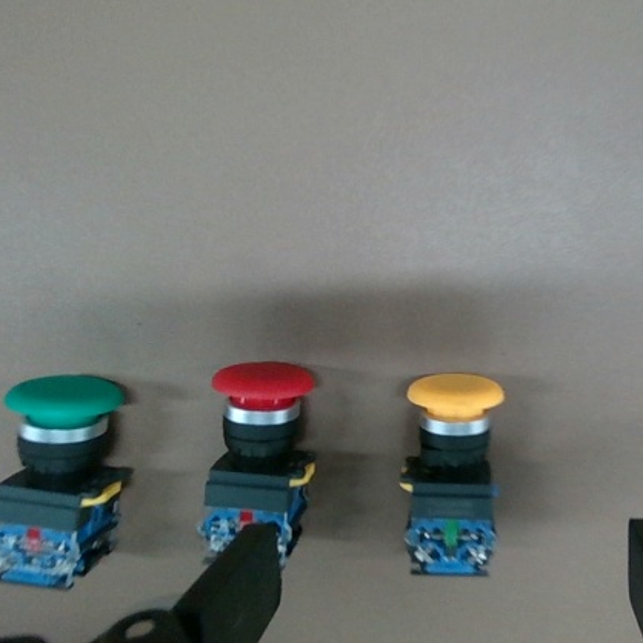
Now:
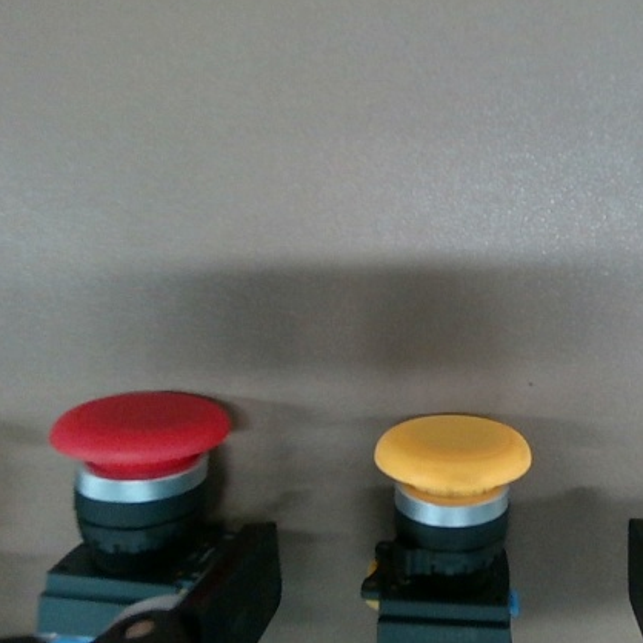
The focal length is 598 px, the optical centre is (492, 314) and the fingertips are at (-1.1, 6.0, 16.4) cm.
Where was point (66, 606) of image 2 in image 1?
[221, 490]
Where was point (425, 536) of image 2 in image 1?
[439, 441]
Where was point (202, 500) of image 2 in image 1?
[296, 429]
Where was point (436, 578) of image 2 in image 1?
[446, 468]
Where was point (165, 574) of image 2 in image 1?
[279, 470]
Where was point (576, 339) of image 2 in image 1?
[533, 325]
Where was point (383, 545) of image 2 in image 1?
[411, 458]
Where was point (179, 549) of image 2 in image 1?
[284, 459]
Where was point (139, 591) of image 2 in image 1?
[264, 480]
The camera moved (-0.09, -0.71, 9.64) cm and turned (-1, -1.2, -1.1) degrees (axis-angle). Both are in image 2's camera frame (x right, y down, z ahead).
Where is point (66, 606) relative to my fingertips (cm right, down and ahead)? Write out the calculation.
Match in image 1: (221, 490)
Lens distortion: small
Without the rotation = (221, 490) rotated by (1, 1.2, 1.1) degrees = (234, 472)
Parallax in x = 234 − 66 = 168 px
Pixels from centre = 234 − 492 = -258 px
Depth = (focal length × move right − pixels from centre × move ahead) ÷ parallax = (598 × (-0.09) − (-258) × 9.64) ÷ 168 = (-53.82 − (-2487.12)) ÷ 168 = 2433.3 ÷ 168 = 14.5 cm
Right of the camera ≈ -10.5 cm
Down from the camera ≈ 7.2 cm
Offset = (right, down, depth) − fingertips = (-10.5, 7.2, 14.5) − (-1.1, 6.0, 16.4) = (-9.4, 1.2, -1.9) cm
If I closed now, would that point be between the fingertips? no
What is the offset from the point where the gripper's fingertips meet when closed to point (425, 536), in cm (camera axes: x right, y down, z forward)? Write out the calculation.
Match in image 1: (439, 441)
Lens distortion: small
Without the rotation = (439, 441) rotated by (1, 1.2, 1.1) degrees = (449, 429)
Parallax in y = 429 − 536 = -107 px
Pixels from centre = 429 − 314 = 115 px
Depth = (focal length × move down − pixels from centre × move ahead) ÷ parallax = (598 × (-0.71) − 115 × 9.64) ÷ (-107) = (-424.58 − 1108.6) ÷ (-107) = -1533.18 ÷ (-107) = 14.3 cm
Right of the camera = (x − centre x) × depth ÷ focal length = (425 − 492) × 14.3 ÷ 598 = -1.6 cm
Down from the camera = (y − centre y) × depth ÷ focal length = (536 − 314) × 14.3 ÷ 598 = 5.3 cm
Offset = (right, down, depth) − fingertips = (-1.6, 5.3, 14.3) − (-1.1, 6.0, 16.4) = (-0.5, -0.7, -2.1) cm
If I closed now, would that point be between the fingertips? yes
